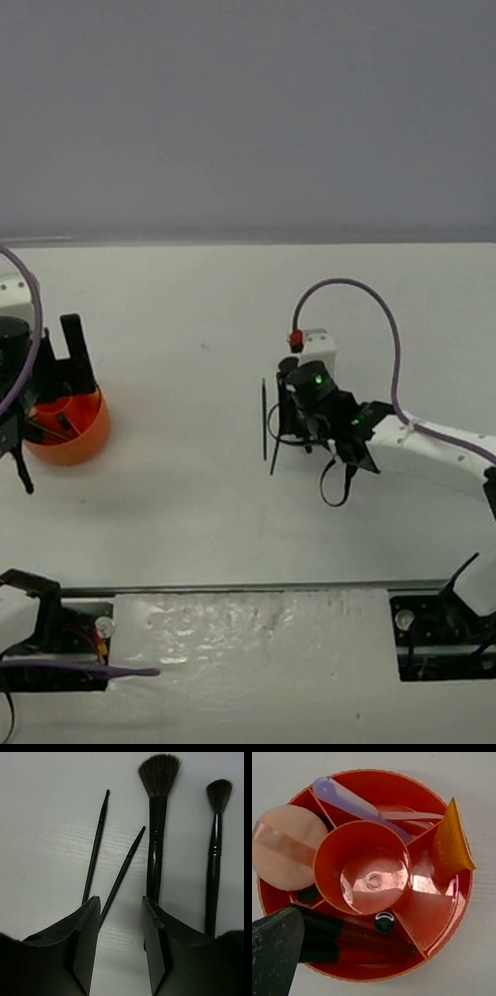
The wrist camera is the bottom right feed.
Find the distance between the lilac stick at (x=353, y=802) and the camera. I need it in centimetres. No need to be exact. 32 centimetres
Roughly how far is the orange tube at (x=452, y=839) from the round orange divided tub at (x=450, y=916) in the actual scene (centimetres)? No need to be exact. 6 centimetres
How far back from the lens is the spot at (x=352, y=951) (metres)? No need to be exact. 0.31 metres
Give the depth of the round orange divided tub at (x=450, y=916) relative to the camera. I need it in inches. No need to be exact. 12 inches
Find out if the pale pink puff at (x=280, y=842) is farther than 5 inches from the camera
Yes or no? yes
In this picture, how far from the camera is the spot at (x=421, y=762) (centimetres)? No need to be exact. 41 centimetres
